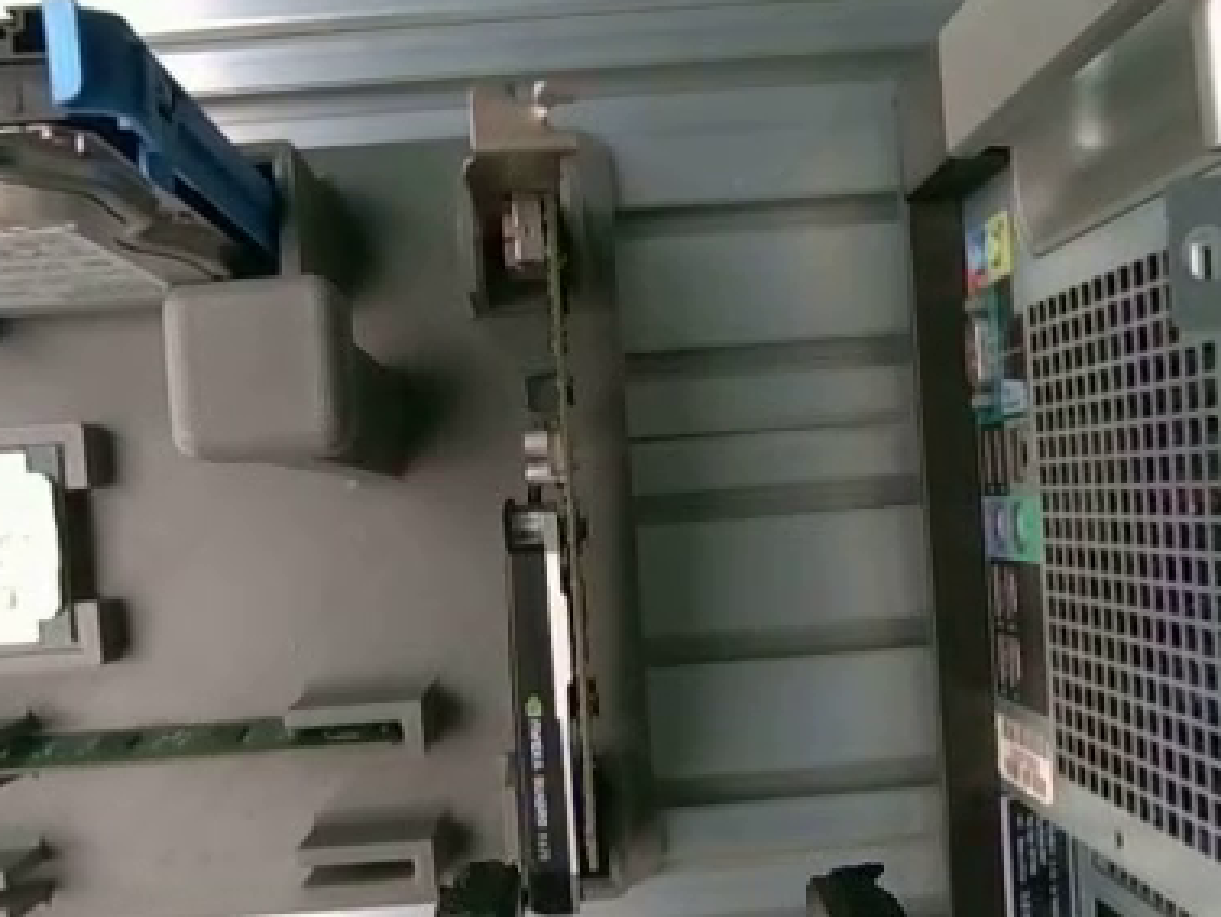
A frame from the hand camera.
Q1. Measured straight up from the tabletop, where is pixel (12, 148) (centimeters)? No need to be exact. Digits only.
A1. 15

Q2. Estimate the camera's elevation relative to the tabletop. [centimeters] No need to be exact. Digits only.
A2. 36

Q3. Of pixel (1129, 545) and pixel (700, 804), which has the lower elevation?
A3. pixel (700, 804)

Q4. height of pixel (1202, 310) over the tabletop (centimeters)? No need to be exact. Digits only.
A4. 15

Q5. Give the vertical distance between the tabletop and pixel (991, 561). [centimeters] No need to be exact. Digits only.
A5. 2

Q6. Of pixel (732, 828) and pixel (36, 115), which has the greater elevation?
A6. pixel (36, 115)

